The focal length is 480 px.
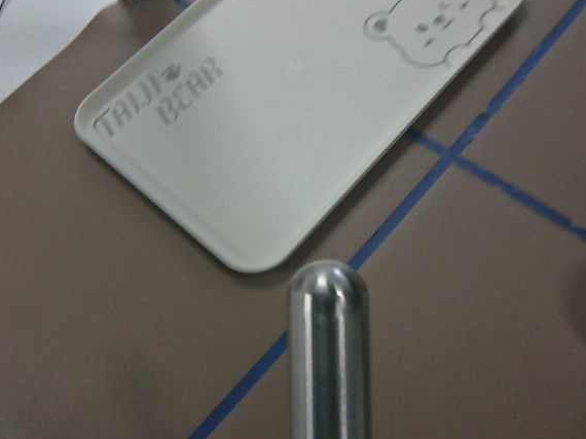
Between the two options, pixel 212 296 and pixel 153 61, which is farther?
pixel 153 61

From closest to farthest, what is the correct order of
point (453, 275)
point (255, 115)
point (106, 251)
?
1. point (453, 275)
2. point (106, 251)
3. point (255, 115)

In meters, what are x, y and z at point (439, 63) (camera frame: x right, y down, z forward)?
(0.139, -0.148, 0.454)

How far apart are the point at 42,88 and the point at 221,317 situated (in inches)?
13.95

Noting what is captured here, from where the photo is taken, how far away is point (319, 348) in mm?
117

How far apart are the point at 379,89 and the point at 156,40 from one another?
256mm

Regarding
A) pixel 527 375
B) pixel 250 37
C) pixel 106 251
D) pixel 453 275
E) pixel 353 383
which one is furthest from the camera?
pixel 250 37

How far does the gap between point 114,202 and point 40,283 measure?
0.317ft

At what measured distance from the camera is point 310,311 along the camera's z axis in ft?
0.395

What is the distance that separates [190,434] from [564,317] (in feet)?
0.914

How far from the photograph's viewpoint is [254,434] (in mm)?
336

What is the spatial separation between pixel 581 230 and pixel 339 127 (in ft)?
0.699

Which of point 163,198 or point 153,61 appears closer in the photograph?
point 163,198

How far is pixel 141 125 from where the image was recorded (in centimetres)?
48.1

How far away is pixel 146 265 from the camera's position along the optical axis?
0.415 m

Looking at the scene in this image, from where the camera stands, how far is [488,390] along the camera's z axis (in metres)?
0.320

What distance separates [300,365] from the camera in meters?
0.121

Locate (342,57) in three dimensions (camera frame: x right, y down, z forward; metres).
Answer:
(0.049, -0.160, 0.472)

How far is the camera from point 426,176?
40.7 cm

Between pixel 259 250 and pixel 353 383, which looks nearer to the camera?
pixel 353 383

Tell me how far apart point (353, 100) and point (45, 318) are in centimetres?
33.4

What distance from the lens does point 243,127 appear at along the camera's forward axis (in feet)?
1.529

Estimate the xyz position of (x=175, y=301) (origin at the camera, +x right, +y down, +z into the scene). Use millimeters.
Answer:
(-97, 68, 394)
